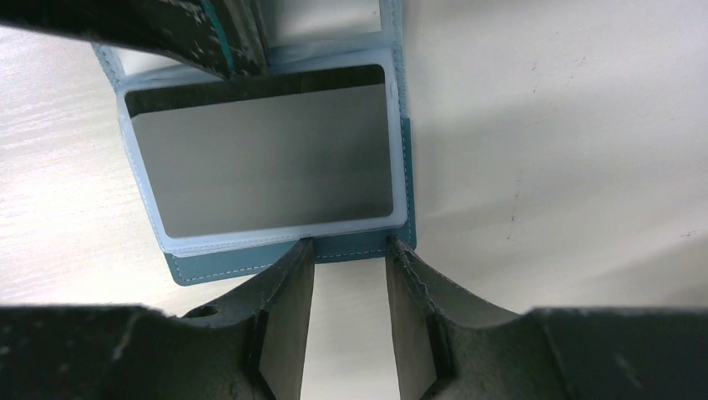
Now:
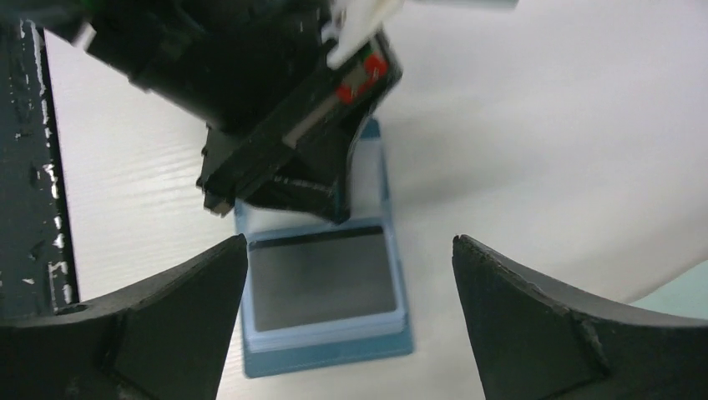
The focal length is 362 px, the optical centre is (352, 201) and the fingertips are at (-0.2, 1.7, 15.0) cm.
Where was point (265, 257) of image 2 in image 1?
[159, 124]
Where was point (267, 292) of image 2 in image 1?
[167, 182]
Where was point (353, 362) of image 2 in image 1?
[340, 262]
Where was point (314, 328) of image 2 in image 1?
[261, 234]
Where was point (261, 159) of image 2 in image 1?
out of view
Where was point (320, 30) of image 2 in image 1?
out of view
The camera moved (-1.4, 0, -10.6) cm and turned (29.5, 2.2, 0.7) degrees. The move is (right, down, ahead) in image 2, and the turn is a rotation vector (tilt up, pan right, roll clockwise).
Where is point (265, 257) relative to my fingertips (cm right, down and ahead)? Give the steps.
In image 1: (159, 124)
Lens distortion: small
Corrected for the turn = (159, 124) rotated by (-29.5, -2.2, -0.7) degrees = (135, 318)
Disparity in x = 135 - 265 = -130 px
Pixels from centre = 135 - 352 = -217 px
Depth = (focal length * move right - pixels from centre * move ahead) / disparity = (362 * (-1.4) - (-217) * (-10.6)) / (-130) = (-506.8 - 2300.2) / (-130) = -2807 / (-130) = 21.6 cm
Right of the camera = (x - centre x) * depth / focal length = (265 - 352) * 21.6 / 362 = -5.2 cm
Down from the camera = (y - centre y) * depth / focal length = (257 - 201) * 21.6 / 362 = 3.3 cm
From the fingertips = (right, down, depth) - fingertips = (-5.2, 3.3, 21.6) - (-0.2, 1.7, 15.0) = (-5.0, 1.6, 6.6) cm
Between the fingers? no
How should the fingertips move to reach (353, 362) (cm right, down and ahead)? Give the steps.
In image 1: (340, 262)
Lens distortion: small
Corrected for the turn = (340, 262) rotated by (-29.5, -2.2, -0.7) degrees = (323, 496)
Disparity in y = 496 - 362 = 134 px
Pixels from centre = 496 - 201 = 295 px
Depth = (focal length * move down - pixels from centre * move ahead) / disparity = (362 * 0 - 295 * (-10.6)) / 134 = (0 - (-3127)) / 134 = 3127 / 134 = 23.3 cm
Right of the camera = (x - centre x) * depth / focal length = (353 - 352) * 23.3 / 362 = 0.1 cm
Down from the camera = (y - centre y) * depth / focal length = (362 - 201) * 23.3 / 362 = 10.4 cm
From the fingertips = (right, down, depth) - fingertips = (0.1, 10.4, 23.3) - (-0.2, 1.7, 15.0) = (0.3, 8.7, 8.3) cm
Between the fingers? no
